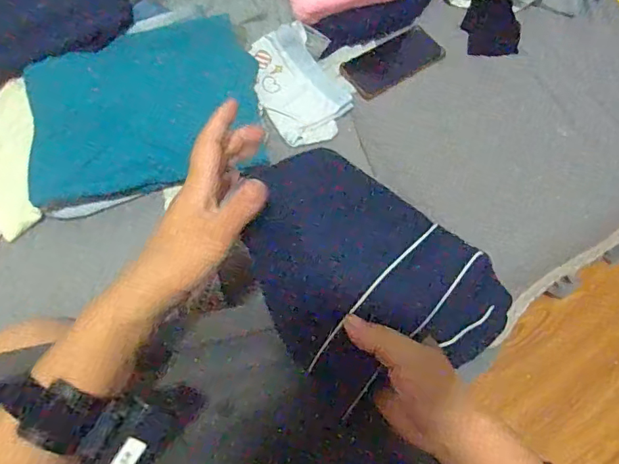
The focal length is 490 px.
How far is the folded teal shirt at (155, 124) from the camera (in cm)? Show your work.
Endpoints: (28, 162), (258, 105)
Real size ≈ 29.8 cm
Size in pixels = √((258 - 28)² + (162 - 105)²) = 237 px
Depth = focal length · real size / size in pixels = 490 · 29.8 / 237 = 61.6 cm
